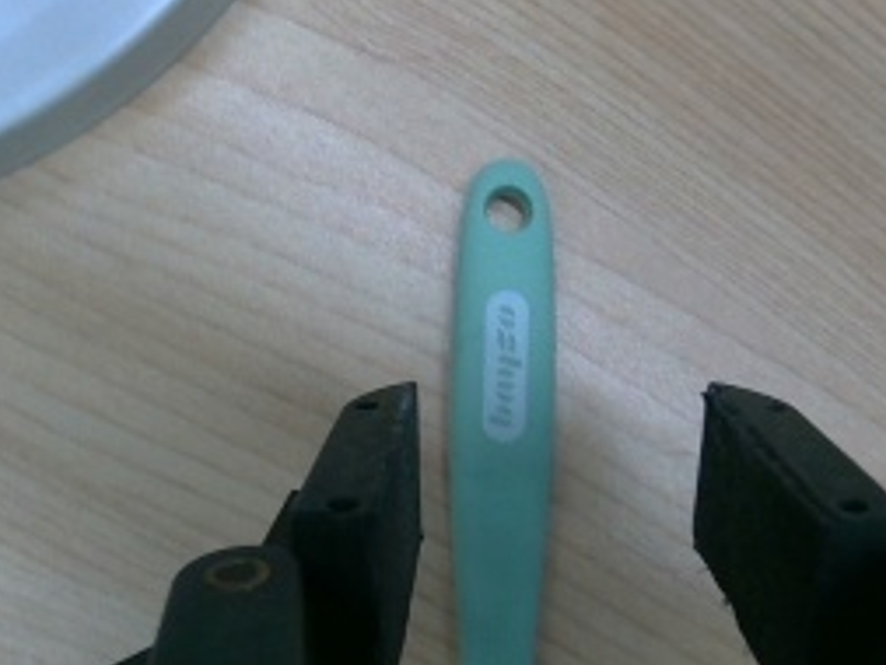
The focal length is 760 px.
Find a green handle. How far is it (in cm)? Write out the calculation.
Pixel: (502, 484)
Edges: (450, 486), (551, 486)
Size in the image = 551 - 450 = 101 px
Physical size ≈ 1.7 cm
Distance from the camera = focal length * physical size / size in the image = 760 * 1.7 / 101 = 12.8 cm
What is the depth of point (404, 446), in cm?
9.0
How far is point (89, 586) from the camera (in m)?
0.126
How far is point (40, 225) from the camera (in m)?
0.124
